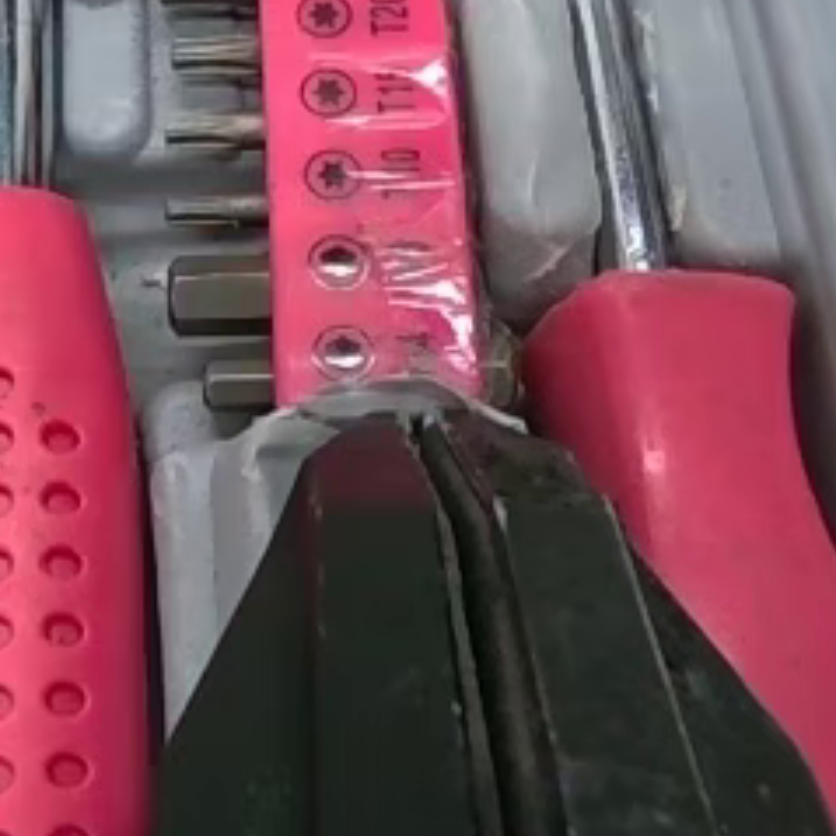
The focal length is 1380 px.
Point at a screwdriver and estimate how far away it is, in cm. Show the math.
Pixel: (659, 369)
Endpoints: (533, 391), (793, 324)
Span in the image = sqrt((793 - 533)^2 + (391 - 324)^2) = 268 px
Real span: about 2.1 cm
Distance from the camera = focal length * real span / span in the image = 1380 * 2.1 / 268 = 10.8 cm
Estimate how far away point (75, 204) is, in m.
0.118
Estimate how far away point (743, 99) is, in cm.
12.1
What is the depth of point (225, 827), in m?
0.062
